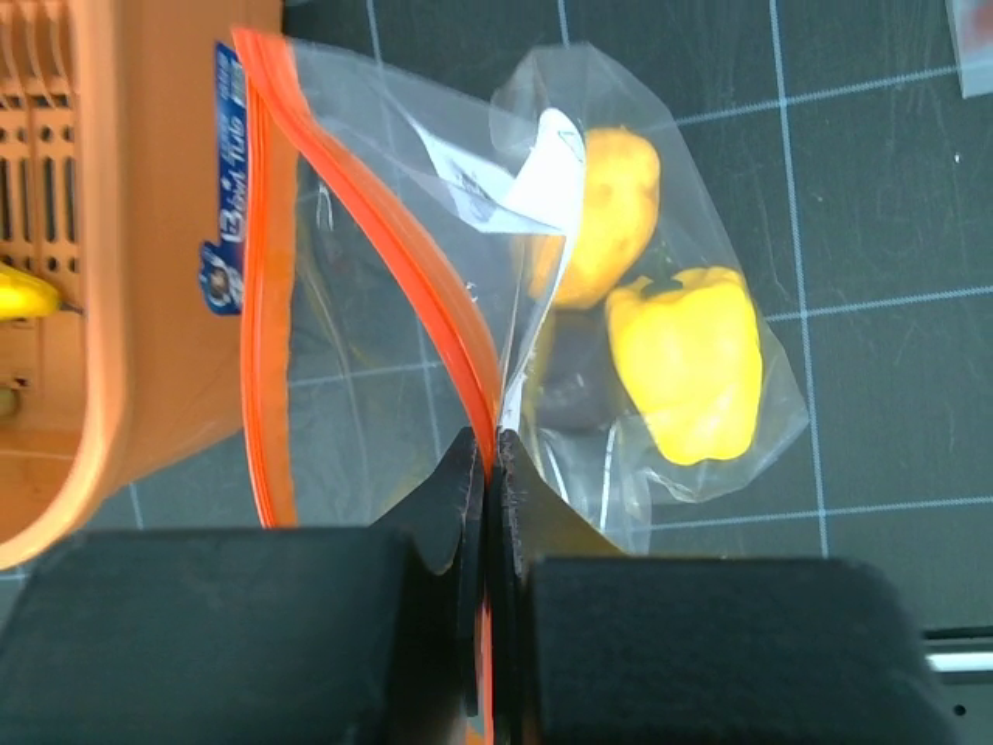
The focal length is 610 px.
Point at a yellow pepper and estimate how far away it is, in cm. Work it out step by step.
Position in the image: (689, 360)
Edge pixels: (619, 378), (762, 356)
Size in the image = sqrt((762 - 619)**2 + (378 - 356)**2) = 145 px
True size ~ 6.3 cm
Depth = focal length * true size / size in the image = 610 * 6.3 / 145 = 26.5 cm
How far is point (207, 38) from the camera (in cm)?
24.4
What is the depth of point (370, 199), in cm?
12.1
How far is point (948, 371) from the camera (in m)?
0.30
